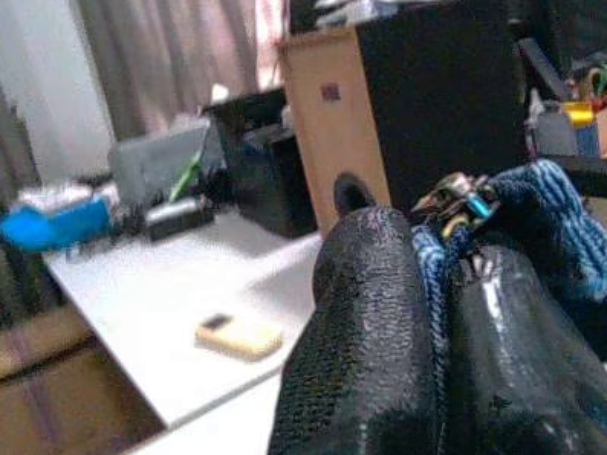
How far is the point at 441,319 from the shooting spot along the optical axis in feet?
0.243

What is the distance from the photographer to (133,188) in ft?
4.352

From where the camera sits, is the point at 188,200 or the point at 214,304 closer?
the point at 214,304

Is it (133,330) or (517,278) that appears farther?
(133,330)

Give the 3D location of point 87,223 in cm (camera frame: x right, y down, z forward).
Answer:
(-41.9, -0.9, 126.5)

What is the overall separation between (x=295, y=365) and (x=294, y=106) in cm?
86.6

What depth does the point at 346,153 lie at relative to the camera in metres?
0.838

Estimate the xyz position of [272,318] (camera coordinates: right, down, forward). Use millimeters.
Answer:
(-38, 116, 810)

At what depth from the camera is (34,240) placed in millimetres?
1233

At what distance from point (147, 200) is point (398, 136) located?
26.65 inches

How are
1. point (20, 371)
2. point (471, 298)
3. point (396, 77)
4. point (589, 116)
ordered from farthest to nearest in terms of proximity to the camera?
point (20, 371)
point (589, 116)
point (396, 77)
point (471, 298)

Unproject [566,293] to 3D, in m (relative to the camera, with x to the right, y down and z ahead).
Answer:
(0.038, 0.010, 0.088)

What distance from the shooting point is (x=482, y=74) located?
81.9 cm

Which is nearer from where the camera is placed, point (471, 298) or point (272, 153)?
point (471, 298)

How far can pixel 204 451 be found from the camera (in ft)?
1.929

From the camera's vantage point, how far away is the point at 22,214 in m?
1.286

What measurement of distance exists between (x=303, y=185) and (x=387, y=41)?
324 mm

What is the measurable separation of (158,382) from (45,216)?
621mm

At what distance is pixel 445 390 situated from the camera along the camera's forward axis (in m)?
0.068

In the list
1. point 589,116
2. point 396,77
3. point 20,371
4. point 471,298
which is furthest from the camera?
point 20,371

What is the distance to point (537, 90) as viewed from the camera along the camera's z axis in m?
1.031

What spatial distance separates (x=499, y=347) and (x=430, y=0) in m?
0.767

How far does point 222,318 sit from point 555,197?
0.746 m
